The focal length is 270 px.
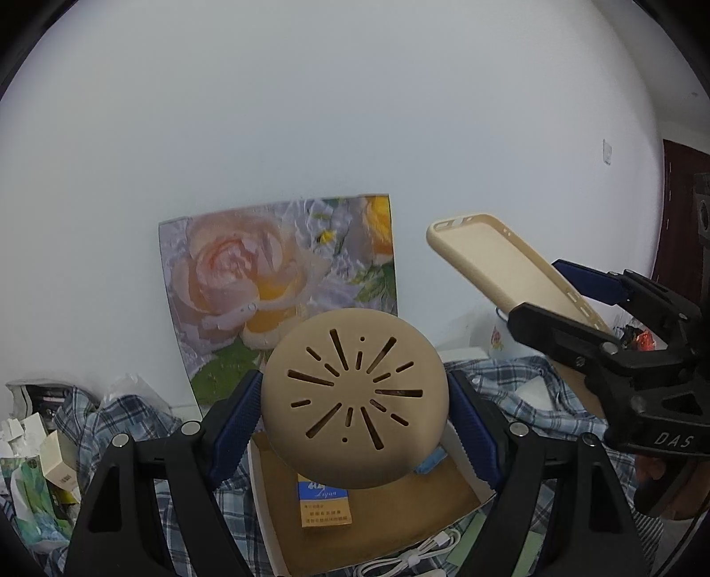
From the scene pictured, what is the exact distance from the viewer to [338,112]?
29.4 centimetres

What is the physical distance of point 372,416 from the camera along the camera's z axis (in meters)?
0.10

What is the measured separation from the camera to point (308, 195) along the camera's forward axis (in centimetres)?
32.7

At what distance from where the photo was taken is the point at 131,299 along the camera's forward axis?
0.923ft

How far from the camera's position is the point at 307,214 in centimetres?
31.2

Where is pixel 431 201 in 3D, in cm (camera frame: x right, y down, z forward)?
(12.0, -15.3, 39.4)

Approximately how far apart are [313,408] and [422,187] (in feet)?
1.22

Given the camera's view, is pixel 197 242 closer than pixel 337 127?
Yes

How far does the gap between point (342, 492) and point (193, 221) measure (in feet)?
1.15

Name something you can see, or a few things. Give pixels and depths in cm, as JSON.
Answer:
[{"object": "white wall", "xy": [355, 111], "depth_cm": 30.1}]

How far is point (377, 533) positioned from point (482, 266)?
0.28 meters

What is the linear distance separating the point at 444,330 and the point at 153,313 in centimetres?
50.3

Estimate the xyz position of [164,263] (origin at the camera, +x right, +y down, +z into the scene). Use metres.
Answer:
(-0.231, -0.044, 0.271)

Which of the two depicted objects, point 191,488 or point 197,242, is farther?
point 197,242

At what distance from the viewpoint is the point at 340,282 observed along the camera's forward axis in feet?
1.11

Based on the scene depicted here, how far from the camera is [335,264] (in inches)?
13.11

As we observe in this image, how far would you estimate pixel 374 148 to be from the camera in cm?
33.1

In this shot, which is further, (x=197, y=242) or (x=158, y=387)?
(x=158, y=387)
